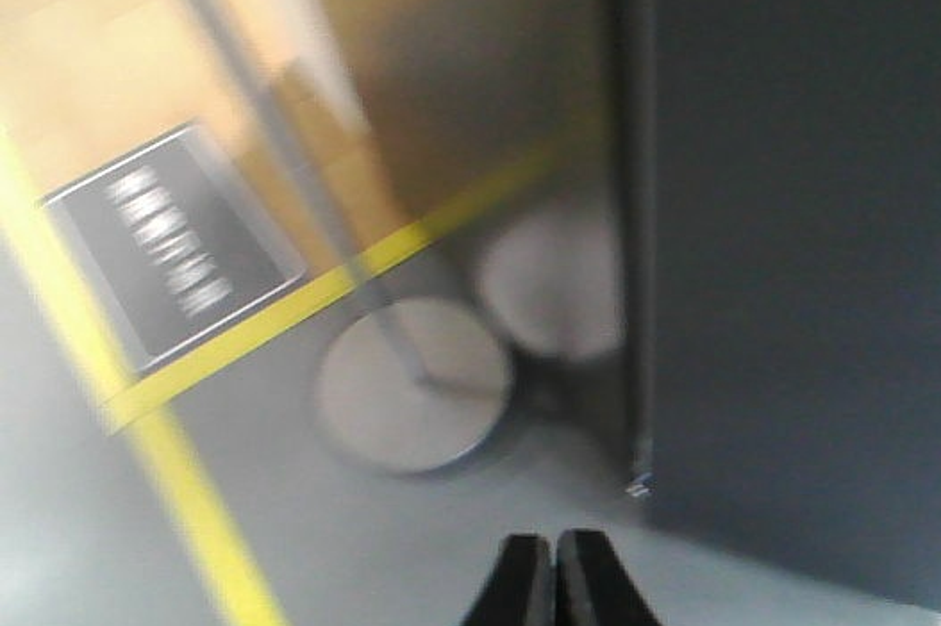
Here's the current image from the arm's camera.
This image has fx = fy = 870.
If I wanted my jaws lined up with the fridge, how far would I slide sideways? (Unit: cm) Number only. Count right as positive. +18.4
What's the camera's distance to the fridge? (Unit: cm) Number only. 49.4
